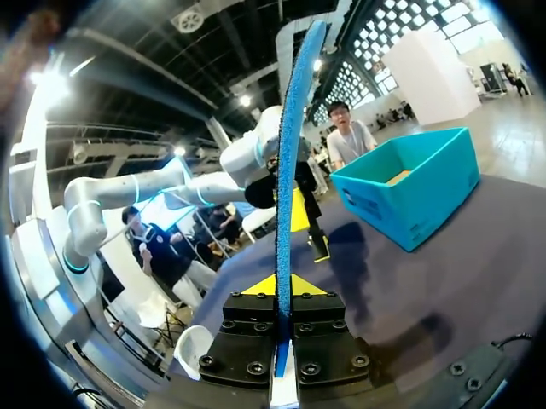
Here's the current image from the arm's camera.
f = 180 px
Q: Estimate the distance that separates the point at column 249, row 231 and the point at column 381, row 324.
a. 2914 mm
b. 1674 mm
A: b.
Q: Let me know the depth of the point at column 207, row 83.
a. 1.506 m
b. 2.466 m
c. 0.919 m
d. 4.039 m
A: d.
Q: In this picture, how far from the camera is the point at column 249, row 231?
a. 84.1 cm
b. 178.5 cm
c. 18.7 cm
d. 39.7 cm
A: b.
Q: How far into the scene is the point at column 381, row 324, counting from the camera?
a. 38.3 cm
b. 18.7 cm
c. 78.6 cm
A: b.
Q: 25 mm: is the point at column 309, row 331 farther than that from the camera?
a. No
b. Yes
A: b.
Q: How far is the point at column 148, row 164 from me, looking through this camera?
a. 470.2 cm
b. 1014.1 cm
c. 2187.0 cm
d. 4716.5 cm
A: a.
